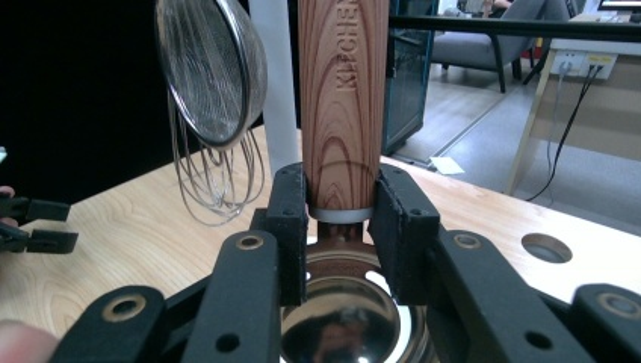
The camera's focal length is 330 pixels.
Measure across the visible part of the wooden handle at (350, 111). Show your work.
Real span ≈ 2.3 cm
Edge pixels: (301, 111), (383, 111)
Span in pixels = 383 - 301 = 82 px
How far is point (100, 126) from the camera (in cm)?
105.9
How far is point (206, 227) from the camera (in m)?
0.425
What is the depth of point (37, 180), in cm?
97.6
